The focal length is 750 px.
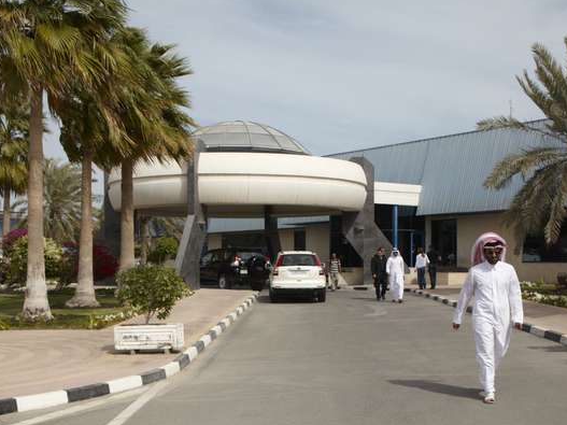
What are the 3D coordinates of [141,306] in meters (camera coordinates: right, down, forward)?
(-2.38, 1.57, 12.56)

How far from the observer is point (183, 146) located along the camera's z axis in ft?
79.6

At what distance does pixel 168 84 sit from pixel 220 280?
10950mm

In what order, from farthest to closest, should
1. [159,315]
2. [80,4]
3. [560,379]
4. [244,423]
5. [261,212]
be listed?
[261,212]
[80,4]
[159,315]
[560,379]
[244,423]

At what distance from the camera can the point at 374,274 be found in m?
25.9

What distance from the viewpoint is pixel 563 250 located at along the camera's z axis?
35820mm

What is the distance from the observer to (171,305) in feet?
42.2

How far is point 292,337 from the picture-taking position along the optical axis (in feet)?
48.1

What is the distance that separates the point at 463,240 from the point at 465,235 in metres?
0.37

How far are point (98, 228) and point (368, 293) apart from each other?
36.5m

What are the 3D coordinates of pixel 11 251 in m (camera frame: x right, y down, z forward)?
(-11.41, 1.62, 31.53)

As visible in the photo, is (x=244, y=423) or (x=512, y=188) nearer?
(x=244, y=423)

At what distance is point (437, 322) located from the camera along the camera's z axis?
17.7 m

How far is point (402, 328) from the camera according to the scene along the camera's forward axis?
16201 mm

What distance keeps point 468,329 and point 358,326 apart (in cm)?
242

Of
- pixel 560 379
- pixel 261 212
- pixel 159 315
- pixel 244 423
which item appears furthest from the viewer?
pixel 261 212

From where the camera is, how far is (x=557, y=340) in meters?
13.9

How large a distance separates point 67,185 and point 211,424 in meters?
53.7

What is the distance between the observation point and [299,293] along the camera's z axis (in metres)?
24.6

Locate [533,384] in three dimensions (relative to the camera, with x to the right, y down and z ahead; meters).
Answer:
(2.97, 2.05, 8.82)

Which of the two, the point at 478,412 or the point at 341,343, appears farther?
the point at 341,343

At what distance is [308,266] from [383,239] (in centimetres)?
1412

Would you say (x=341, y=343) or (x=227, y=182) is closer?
(x=341, y=343)
